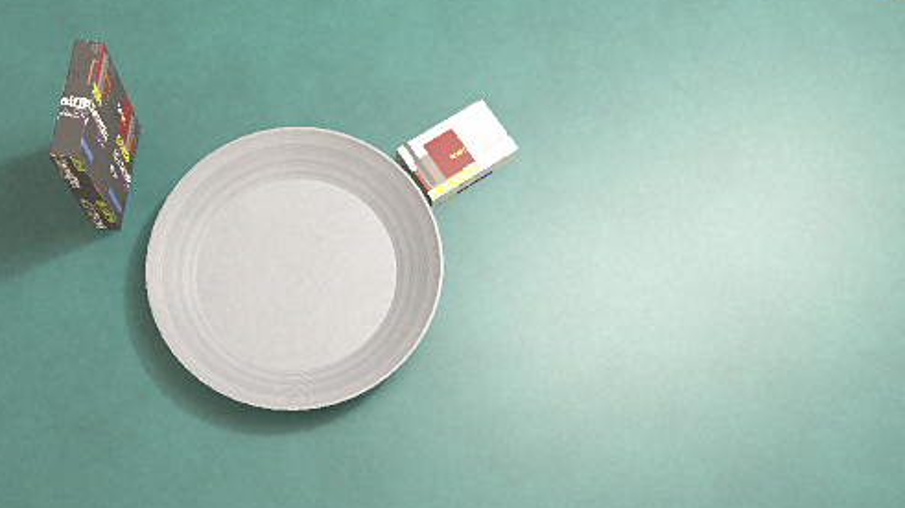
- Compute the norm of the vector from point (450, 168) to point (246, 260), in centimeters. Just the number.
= 17.3
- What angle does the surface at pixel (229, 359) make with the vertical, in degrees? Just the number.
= 57
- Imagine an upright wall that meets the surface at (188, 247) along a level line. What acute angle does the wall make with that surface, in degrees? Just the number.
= 56
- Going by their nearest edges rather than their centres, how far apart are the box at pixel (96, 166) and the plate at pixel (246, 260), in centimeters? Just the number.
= 3.1
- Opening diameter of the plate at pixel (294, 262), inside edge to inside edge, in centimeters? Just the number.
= 21.7
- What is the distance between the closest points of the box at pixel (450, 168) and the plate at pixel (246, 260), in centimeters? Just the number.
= 0.8
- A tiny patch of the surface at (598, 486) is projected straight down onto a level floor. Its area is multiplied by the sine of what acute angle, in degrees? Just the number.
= 90
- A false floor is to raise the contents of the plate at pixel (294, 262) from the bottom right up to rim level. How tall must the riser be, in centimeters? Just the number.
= 2.4
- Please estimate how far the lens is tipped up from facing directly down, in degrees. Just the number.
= 19
